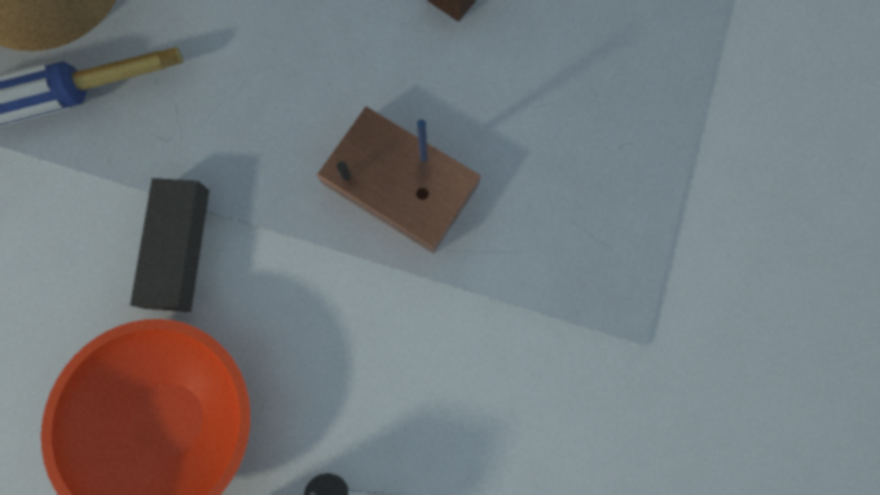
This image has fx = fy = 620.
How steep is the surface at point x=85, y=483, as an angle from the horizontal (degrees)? about 50 degrees
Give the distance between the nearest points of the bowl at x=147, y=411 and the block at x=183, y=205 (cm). about 0.8 cm
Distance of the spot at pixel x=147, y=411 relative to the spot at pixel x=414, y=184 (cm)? about 17.4 cm
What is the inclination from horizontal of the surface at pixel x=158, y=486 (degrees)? about 37 degrees
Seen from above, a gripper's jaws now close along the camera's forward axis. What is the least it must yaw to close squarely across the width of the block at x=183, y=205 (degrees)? about 86 degrees
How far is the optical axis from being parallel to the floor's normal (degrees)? about 12 degrees
